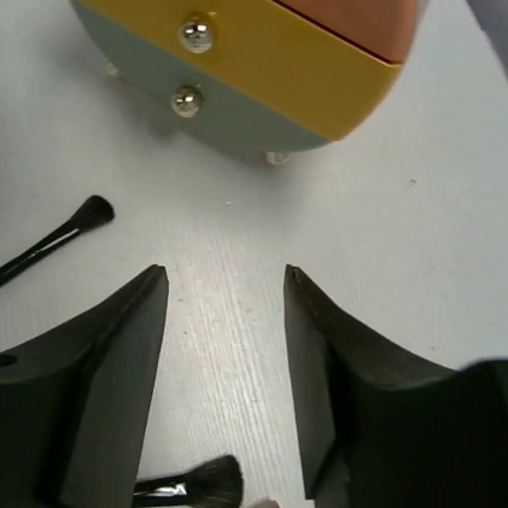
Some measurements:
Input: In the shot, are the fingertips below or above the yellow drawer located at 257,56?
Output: below
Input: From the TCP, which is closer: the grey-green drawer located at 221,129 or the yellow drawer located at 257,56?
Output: the yellow drawer
